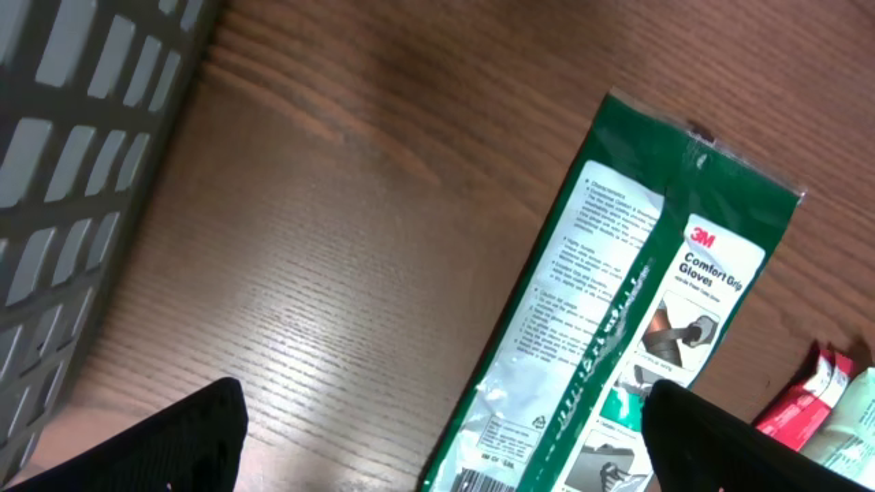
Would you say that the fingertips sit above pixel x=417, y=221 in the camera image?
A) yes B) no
B
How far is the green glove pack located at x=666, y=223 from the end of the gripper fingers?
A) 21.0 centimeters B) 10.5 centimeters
A
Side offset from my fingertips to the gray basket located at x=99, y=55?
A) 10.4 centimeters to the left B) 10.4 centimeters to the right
A
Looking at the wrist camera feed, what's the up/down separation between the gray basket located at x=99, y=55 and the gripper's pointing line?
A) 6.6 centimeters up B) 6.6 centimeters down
A
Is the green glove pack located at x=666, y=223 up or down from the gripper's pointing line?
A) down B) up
A
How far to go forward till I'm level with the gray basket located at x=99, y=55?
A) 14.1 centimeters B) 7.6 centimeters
B
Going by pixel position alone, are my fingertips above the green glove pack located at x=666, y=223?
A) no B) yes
A
